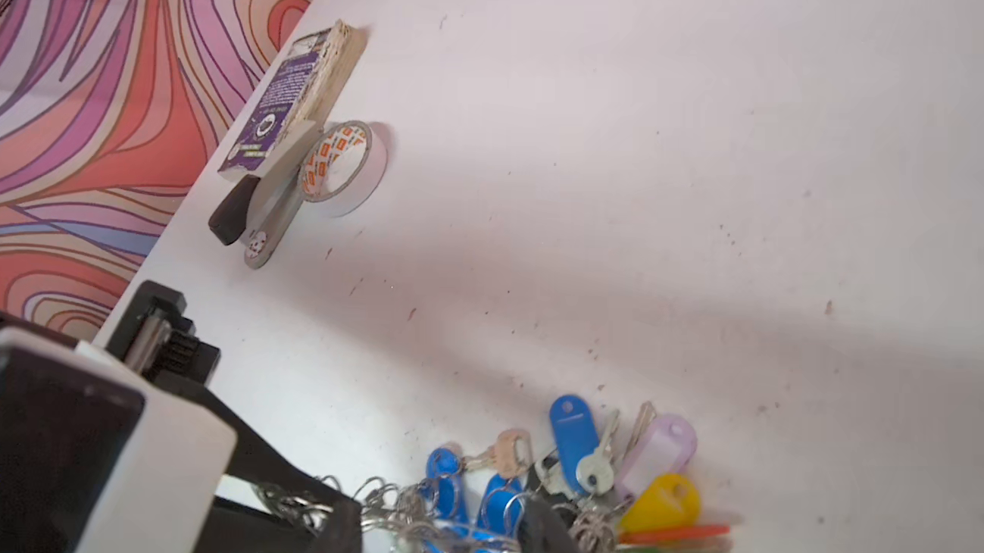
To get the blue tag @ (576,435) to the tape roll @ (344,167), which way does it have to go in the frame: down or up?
Up
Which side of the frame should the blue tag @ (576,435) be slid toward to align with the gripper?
Left
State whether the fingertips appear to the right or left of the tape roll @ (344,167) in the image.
Right
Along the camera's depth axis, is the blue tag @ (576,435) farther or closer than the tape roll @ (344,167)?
Closer
